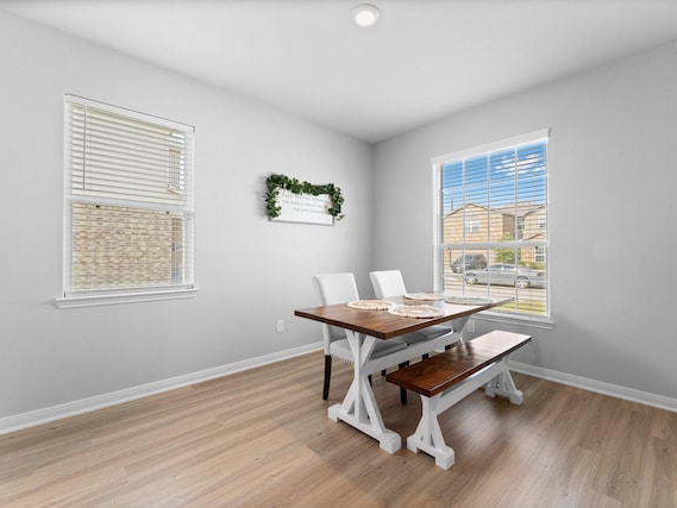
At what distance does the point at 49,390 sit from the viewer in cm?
215

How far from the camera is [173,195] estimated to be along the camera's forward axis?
273cm

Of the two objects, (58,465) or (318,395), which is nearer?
(58,465)

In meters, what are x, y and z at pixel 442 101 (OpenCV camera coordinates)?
(1.04, -1.54, 3.24)

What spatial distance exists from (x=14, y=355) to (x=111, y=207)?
1.12m

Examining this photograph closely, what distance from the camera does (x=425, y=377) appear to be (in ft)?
5.94

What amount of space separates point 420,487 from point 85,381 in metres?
2.32

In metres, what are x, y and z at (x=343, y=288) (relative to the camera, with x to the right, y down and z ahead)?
(0.04, 0.30, 2.76)

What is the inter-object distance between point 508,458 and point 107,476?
83.0 inches

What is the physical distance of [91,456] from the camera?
179cm

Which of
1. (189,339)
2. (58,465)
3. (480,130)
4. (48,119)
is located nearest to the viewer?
(58,465)

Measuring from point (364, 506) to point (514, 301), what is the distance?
7.92 ft

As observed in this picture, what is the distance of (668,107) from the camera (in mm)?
2328

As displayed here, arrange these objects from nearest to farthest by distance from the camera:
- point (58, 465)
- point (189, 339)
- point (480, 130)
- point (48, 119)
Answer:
1. point (58, 465)
2. point (48, 119)
3. point (189, 339)
4. point (480, 130)

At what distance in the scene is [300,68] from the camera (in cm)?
267

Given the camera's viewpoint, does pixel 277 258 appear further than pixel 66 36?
Yes

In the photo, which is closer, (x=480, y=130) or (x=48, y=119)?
(x=48, y=119)

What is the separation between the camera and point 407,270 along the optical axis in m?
3.99

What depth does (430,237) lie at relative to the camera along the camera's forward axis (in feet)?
12.4

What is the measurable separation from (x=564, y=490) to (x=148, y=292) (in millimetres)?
2902

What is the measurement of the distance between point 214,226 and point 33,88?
4.78 ft

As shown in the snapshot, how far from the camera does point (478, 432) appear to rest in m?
2.02

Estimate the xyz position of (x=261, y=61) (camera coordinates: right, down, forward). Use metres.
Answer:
(-0.62, -1.54, 2.57)
